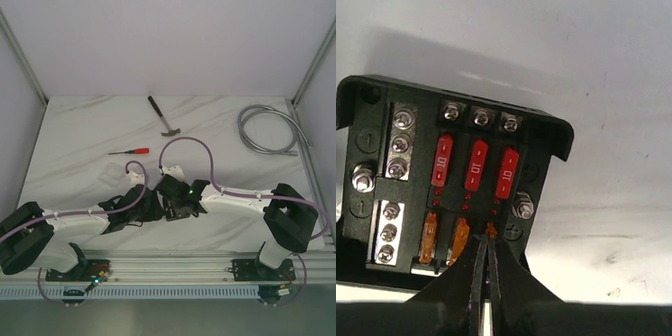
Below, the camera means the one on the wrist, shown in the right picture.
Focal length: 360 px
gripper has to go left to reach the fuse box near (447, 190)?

yes

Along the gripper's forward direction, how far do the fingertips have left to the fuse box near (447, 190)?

approx. 16 mm

